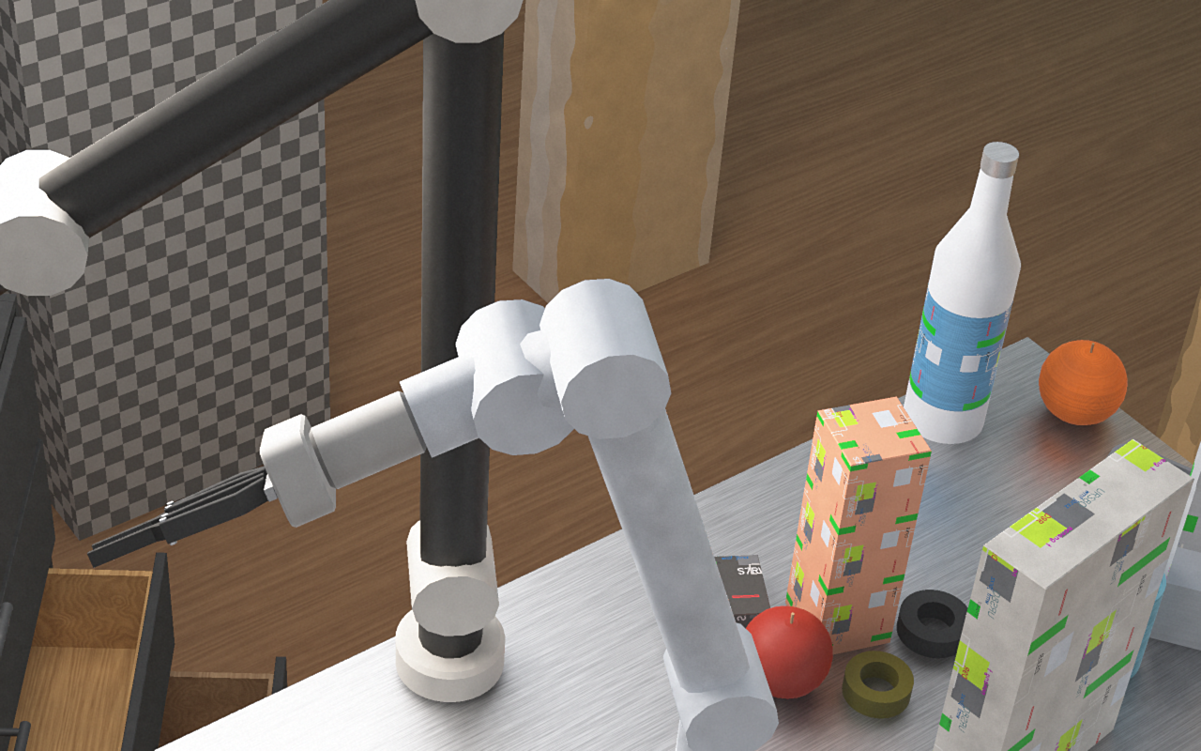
The Euclidean distance from the bottle at (x=966, y=310) to the spot at (x=722, y=468) measures 1.42 m.
Between the bottle at (x=966, y=310) and the spot at (x=1027, y=534), the lens is nearest to the spot at (x=1027, y=534).
Of the two, the spot at (x=722, y=468) and the spot at (x=13, y=34), the farther is the spot at (x=722, y=468).
The z-distance from the camera to the box at (x=858, y=520) is 1.76 m.
distance from the box at (x=858, y=520) to the spot at (x=1027, y=534) is roughly 0.20 m
Between the spot at (x=516, y=360) and the spot at (x=790, y=679), the greater distance from the camera belongs to the spot at (x=790, y=679).
